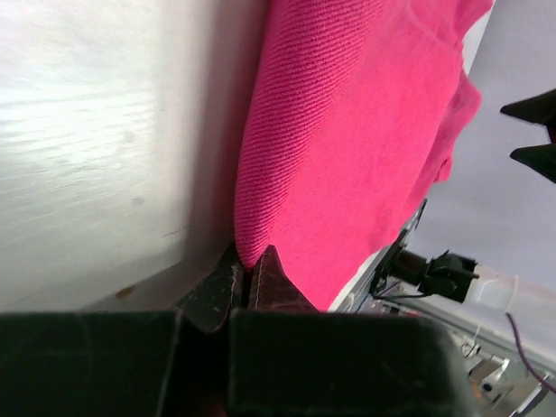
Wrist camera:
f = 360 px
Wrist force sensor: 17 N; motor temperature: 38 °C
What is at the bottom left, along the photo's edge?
Part of the dark gripper.
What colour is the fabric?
The fabric is bright pink.
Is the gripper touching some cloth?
Yes, it is.
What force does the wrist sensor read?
17 N
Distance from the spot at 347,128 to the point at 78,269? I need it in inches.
About 5.5 in.
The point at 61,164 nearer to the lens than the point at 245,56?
Yes.
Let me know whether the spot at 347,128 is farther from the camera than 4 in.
Yes.
